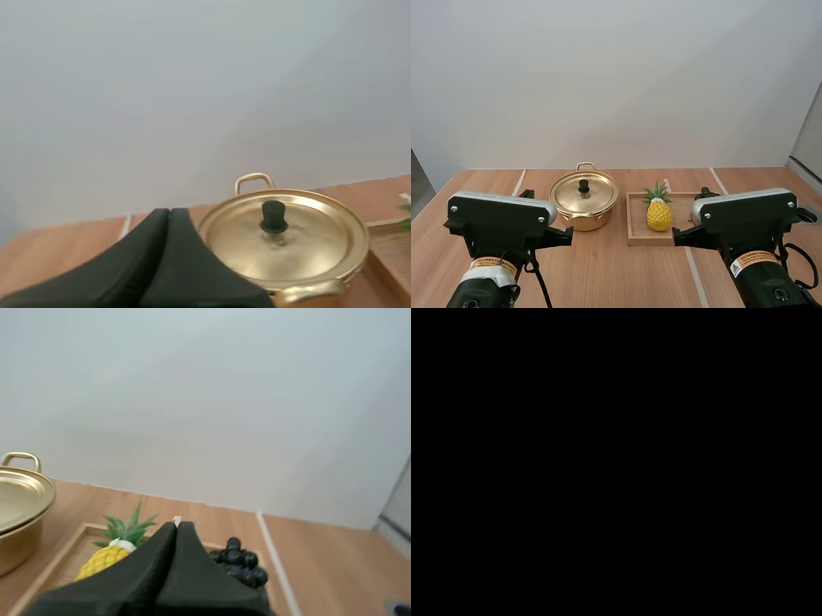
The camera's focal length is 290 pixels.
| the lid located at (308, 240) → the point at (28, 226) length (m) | 0.50 |
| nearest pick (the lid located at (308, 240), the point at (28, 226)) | lid located at (308, 240) |
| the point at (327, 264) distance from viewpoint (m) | 0.24 |
